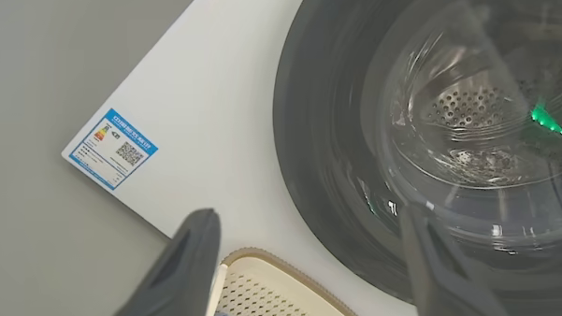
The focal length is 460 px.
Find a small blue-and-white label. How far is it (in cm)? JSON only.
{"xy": [113, 150], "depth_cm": 52.6}
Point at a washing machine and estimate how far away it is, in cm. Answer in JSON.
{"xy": [550, 28], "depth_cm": 41.7}
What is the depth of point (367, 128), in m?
0.46
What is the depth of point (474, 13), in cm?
40.7
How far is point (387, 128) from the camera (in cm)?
48.5
